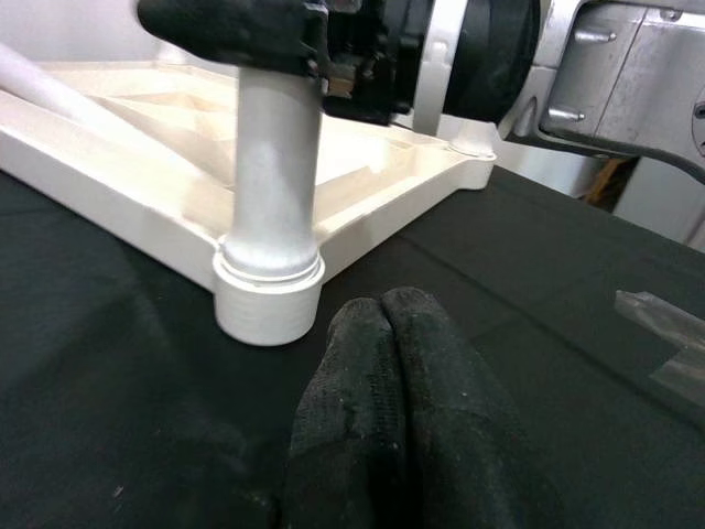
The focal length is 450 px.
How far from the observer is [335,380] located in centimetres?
6.7

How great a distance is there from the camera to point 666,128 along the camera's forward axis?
0.445ft

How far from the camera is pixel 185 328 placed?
0.219m

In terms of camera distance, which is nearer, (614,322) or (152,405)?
(152,405)

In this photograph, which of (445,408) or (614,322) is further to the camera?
(614,322)

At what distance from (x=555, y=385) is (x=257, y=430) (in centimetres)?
15.4

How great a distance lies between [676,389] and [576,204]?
28.9 centimetres

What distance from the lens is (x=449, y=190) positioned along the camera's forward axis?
1.403 ft

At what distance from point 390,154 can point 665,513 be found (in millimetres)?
338

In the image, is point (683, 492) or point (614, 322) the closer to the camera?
point (683, 492)

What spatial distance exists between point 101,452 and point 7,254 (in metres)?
0.153

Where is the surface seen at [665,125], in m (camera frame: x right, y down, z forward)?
(0.094, -0.042, 0.136)

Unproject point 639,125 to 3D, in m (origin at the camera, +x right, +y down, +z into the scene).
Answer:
(0.087, -0.043, 0.138)

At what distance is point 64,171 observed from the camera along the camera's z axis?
28.2 centimetres

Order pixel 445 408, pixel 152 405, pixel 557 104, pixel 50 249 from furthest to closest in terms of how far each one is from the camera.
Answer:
pixel 50 249
pixel 152 405
pixel 557 104
pixel 445 408

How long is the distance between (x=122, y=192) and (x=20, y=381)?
0.385 ft

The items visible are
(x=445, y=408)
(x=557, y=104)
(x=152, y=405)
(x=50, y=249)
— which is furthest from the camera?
(x=50, y=249)

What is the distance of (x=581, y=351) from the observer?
0.864 feet

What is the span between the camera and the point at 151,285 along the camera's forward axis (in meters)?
0.243

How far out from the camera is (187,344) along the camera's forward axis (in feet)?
0.692

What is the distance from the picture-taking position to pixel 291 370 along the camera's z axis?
208 millimetres

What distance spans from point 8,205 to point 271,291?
211mm

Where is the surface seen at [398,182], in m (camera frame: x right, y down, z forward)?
(0.033, -0.064, 0.355)
